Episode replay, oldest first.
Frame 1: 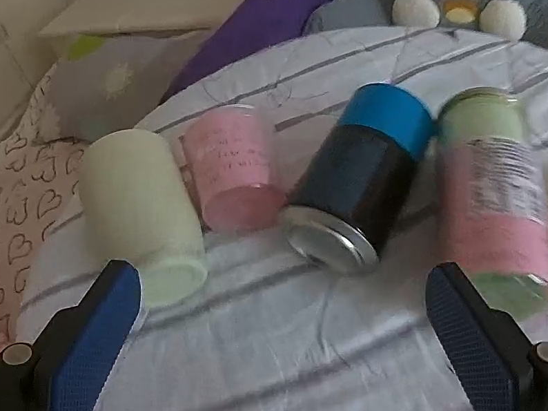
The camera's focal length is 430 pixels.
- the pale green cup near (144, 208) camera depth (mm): 249
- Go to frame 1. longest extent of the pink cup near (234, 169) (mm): 88
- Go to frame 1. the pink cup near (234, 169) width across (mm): 56
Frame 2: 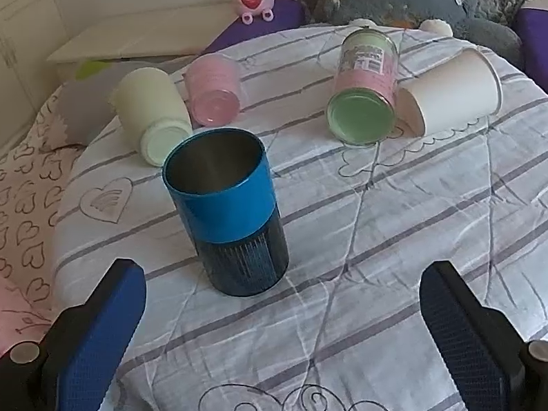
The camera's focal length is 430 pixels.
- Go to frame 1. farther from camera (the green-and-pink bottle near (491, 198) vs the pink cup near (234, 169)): pink cup
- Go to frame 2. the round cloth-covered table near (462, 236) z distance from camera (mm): 304
